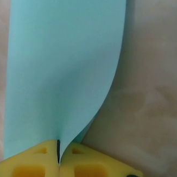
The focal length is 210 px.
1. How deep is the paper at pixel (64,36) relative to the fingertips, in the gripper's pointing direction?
Close to 1.0 cm.
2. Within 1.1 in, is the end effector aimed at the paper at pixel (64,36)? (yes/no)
no
